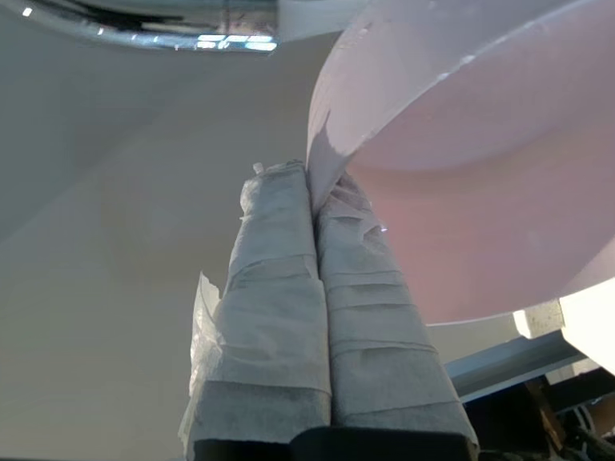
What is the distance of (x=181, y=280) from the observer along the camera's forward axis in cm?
49.9

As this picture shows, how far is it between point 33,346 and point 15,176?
168 mm

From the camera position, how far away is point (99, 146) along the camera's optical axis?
0.471 m

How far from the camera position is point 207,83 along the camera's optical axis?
1.544 feet

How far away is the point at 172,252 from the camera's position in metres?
0.497

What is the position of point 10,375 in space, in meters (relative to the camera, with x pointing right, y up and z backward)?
(-0.293, -0.144, -0.485)

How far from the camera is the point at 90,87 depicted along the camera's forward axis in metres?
0.456

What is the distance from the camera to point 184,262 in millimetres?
499

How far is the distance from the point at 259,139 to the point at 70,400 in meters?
0.319

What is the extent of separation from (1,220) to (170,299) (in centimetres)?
17.9

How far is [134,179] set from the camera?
482 millimetres

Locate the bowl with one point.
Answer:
[543,128]

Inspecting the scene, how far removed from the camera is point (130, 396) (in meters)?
0.506

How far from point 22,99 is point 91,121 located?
65 millimetres

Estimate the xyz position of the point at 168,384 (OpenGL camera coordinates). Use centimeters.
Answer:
(-13.9, -15.3, -50.7)
